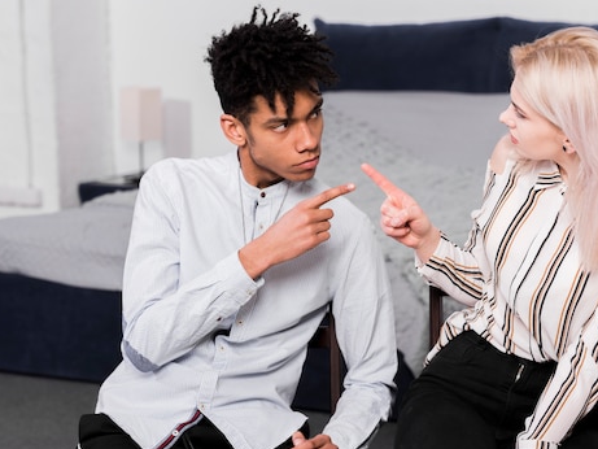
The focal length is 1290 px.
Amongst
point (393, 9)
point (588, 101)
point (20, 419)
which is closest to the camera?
point (588, 101)

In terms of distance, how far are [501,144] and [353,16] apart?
3469mm

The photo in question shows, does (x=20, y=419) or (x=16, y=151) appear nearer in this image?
(x=20, y=419)

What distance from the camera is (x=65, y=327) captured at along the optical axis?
3938 millimetres

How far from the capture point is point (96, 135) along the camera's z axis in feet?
20.0

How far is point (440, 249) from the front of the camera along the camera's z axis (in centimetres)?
216

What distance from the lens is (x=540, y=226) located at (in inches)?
80.9

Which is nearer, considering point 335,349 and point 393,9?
point 335,349

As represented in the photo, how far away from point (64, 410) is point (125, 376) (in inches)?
67.2

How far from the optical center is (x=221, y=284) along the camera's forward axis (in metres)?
1.94

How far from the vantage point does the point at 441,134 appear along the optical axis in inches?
187

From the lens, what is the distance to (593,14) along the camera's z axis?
513 centimetres

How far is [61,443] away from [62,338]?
0.53 meters

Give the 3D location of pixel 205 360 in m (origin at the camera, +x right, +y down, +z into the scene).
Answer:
(-0.15, 0.22, 2.07)

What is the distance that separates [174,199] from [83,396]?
1901 mm

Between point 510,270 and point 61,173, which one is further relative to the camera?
point 61,173

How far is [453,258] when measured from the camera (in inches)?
85.4

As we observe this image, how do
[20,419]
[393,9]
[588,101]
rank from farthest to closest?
[393,9] → [20,419] → [588,101]

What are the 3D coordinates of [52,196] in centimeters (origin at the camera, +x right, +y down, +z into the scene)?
(-112, -13, 588)

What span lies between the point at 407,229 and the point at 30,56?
3996mm

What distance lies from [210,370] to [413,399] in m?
0.33

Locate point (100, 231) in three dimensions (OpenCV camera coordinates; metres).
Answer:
(-0.61, 0.02, 3.99)

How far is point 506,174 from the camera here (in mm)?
2160
